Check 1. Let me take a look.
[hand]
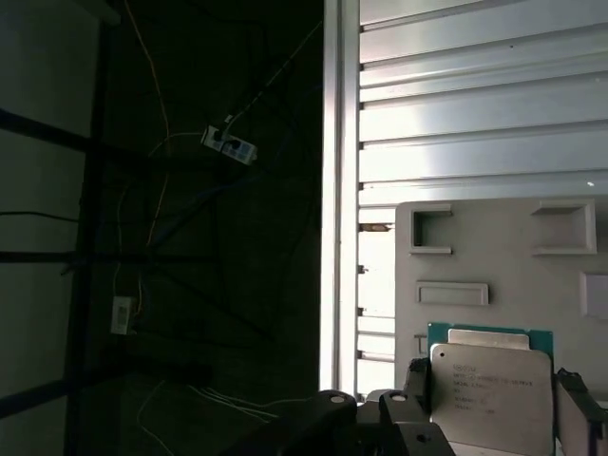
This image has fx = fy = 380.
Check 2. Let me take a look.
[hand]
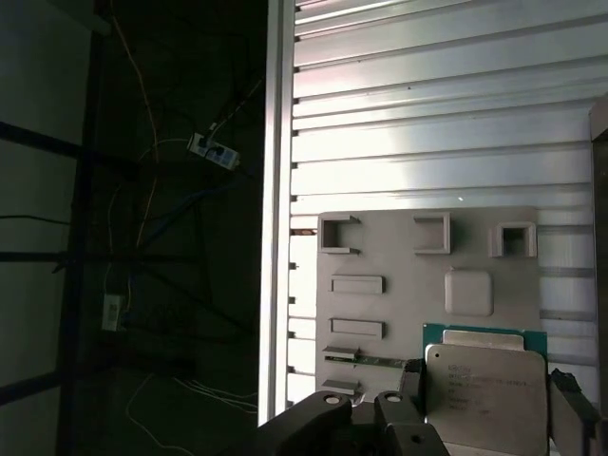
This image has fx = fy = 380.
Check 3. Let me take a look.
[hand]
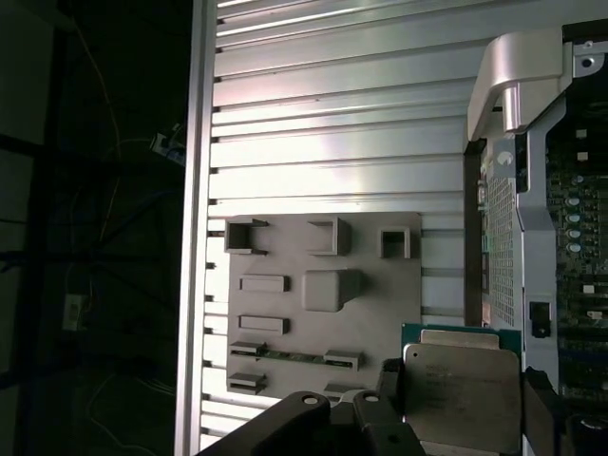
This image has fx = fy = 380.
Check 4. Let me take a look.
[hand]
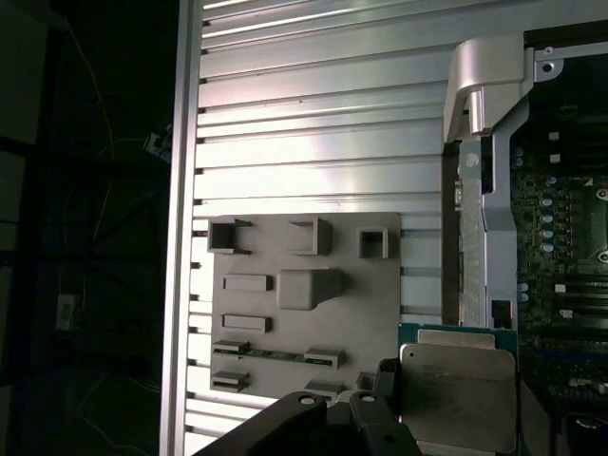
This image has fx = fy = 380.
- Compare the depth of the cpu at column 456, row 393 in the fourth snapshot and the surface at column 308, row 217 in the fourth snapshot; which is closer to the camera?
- the cpu at column 456, row 393 in the fourth snapshot
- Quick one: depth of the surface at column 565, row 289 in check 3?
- 31.3 cm
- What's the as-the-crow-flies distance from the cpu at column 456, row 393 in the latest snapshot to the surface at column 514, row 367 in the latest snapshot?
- 2.6 cm
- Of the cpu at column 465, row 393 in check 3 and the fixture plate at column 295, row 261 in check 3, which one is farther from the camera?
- the fixture plate
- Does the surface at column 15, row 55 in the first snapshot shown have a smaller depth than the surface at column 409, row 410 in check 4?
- no
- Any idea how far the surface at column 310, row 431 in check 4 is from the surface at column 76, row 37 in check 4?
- 205.6 cm
